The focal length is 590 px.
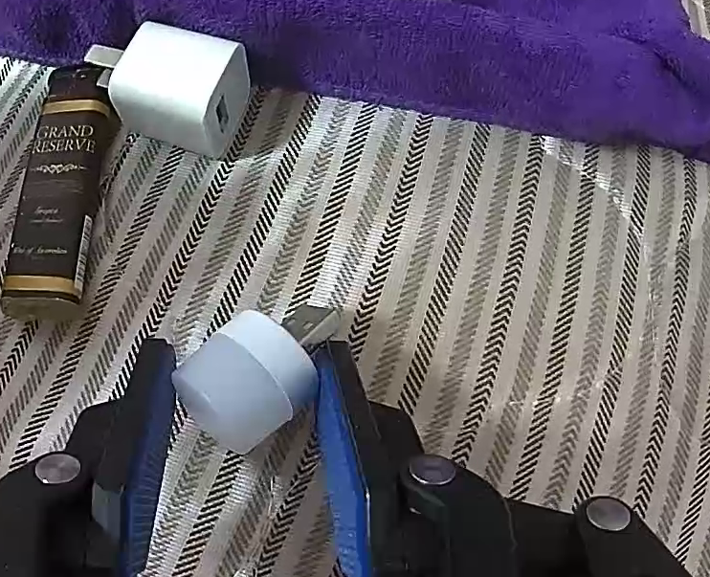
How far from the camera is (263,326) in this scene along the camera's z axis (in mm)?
112

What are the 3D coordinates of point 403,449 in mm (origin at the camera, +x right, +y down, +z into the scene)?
(8, 26, 94)

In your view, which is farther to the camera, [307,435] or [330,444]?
[307,435]

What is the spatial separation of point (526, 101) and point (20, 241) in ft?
0.442

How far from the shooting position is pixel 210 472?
126 millimetres

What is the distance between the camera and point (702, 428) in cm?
12.9

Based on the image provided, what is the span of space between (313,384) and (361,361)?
2.3cm

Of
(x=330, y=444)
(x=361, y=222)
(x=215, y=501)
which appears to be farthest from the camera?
(x=361, y=222)

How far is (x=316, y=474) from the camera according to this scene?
0.416ft

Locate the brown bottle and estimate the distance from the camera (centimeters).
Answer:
(54, 192), 14.0 centimeters

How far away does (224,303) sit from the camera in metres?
0.140

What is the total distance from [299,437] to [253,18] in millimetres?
100

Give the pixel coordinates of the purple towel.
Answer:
(233, 7)

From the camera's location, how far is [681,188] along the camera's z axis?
149 millimetres

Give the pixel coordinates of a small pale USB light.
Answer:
[245, 390]

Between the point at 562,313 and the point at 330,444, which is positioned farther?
the point at 562,313

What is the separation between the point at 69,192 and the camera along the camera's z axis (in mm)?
139

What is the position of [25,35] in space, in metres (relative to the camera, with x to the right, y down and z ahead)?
(-0.102, -0.078, 0.150)

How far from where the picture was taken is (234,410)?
0.355 ft

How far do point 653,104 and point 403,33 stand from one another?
0.209 feet
